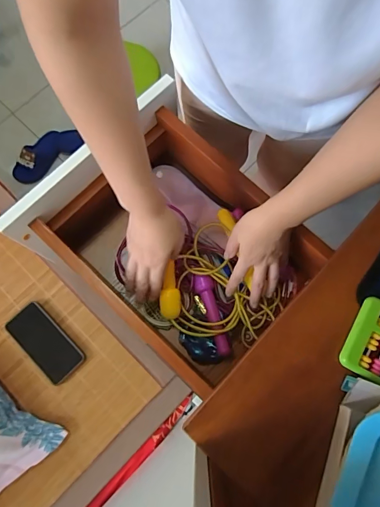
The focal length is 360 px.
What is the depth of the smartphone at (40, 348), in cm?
71.4
